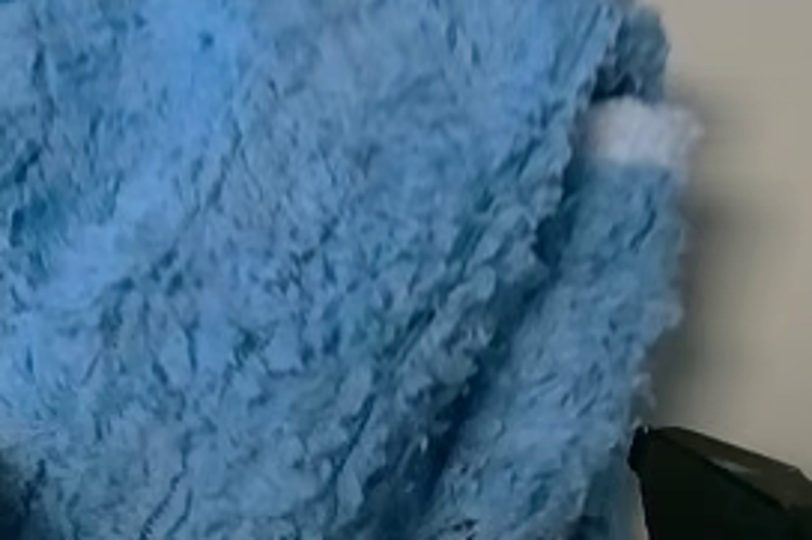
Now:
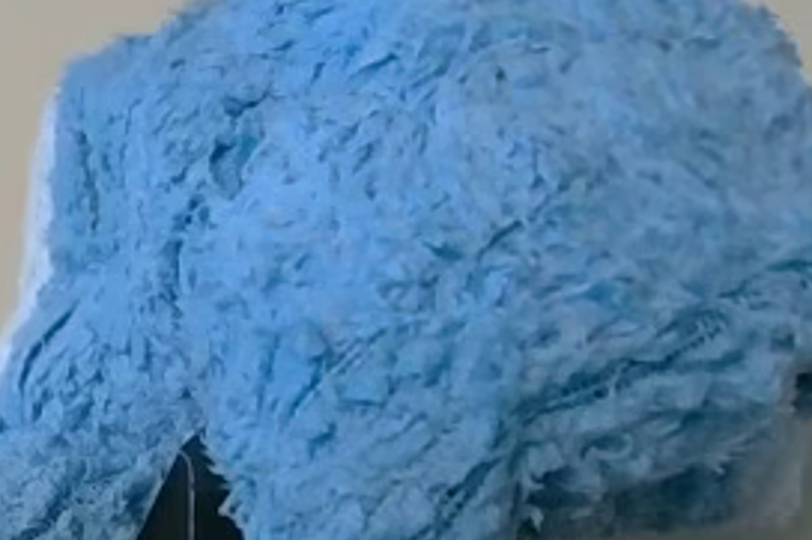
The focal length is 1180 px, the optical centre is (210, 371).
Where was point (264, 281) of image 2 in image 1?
moved
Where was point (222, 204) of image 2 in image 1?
moved
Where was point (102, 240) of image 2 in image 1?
moved
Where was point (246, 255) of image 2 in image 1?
moved
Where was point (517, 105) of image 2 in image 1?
moved
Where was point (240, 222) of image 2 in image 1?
moved
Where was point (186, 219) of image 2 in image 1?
moved
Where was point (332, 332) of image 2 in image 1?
moved
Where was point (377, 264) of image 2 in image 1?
moved
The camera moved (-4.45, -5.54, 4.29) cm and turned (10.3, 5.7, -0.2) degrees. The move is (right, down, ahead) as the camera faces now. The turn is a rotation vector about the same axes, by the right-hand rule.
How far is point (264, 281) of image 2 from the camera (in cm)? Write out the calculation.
In image 1: it moved, so can't triangulate
Depth ≈ 8.7 cm
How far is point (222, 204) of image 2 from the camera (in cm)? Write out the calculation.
In image 1: it moved, so can't triangulate
Depth ≈ 9.4 cm
